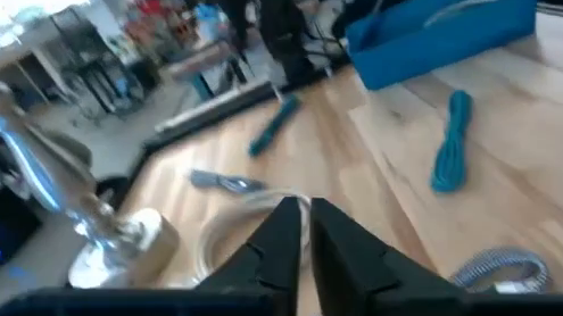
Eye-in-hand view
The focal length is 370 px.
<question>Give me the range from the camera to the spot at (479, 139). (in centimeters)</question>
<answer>~37.3 centimeters</answer>
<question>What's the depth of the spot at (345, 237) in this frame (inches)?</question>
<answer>~3.1 inches</answer>
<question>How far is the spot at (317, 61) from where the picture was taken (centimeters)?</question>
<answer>~76.1 centimeters</answer>
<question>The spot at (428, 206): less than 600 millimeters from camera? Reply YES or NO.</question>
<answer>YES</answer>
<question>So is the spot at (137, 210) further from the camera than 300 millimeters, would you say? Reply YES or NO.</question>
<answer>YES</answer>
